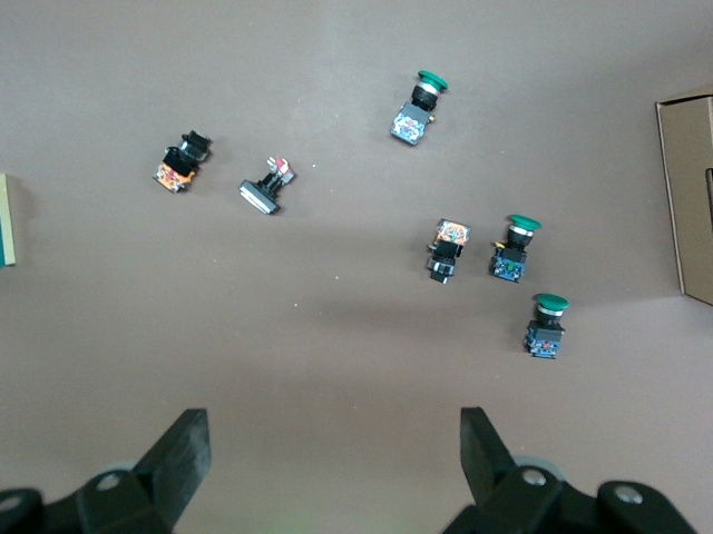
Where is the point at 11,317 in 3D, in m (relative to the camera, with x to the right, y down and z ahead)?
(-0.494, 0.070, 0.606)

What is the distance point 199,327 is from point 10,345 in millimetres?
286

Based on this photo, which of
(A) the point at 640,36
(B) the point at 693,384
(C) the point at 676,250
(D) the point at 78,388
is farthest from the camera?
(D) the point at 78,388

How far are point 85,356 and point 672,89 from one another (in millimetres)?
837

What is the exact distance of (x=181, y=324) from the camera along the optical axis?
1.953 feet

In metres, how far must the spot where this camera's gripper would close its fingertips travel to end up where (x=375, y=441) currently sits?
0.50

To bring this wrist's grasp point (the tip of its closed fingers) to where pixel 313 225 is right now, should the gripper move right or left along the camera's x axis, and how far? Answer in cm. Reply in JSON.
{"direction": "left", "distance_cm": 4.8}

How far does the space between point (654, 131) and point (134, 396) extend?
2.538ft

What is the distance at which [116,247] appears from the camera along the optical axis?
1.884 feet

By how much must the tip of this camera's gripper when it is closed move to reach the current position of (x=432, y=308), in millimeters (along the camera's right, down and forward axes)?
(108, -7, 407)

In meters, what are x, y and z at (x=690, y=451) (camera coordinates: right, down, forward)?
(0.464, 0.256, 0.599)

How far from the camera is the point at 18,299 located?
59.9 centimetres

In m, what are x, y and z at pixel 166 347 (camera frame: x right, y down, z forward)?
(-0.272, 0.111, 0.605)

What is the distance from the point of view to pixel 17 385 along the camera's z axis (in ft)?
2.07

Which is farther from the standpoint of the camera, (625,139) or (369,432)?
(369,432)

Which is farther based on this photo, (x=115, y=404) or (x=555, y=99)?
(x=115, y=404)

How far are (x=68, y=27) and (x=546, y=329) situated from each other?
2.266 feet

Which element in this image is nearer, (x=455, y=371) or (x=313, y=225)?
(x=313, y=225)

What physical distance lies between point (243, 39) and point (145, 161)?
196 millimetres

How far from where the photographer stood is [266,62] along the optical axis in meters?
0.51

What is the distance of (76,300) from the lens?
23.44 inches

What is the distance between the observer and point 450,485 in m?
0.63

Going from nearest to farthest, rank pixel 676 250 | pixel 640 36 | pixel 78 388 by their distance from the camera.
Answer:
pixel 640 36 → pixel 676 250 → pixel 78 388

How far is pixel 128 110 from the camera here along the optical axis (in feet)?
1.75

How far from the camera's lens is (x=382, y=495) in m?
0.64

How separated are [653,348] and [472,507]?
1.997 feet

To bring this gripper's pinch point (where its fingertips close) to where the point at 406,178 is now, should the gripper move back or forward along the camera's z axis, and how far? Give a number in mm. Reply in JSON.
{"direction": "forward", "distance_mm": 371}
